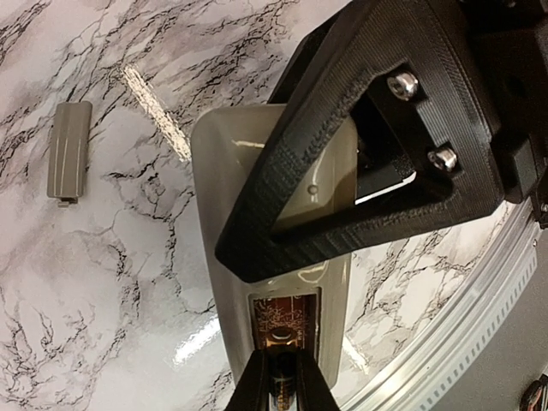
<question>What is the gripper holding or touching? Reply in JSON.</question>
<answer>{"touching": "pale grey plastic device with an open compartment"}</answer>
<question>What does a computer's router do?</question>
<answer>A router passes data between networks, such as a home network and the internet.</answer>
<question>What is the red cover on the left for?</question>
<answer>It's grey, not red; it looks like a battery cover.</answer>
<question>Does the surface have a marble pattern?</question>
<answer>Yes, it does.</answer>
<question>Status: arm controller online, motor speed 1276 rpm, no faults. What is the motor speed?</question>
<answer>The motor speed is 1276 rpm.</answer>
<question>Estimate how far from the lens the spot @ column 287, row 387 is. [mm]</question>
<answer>85</answer>
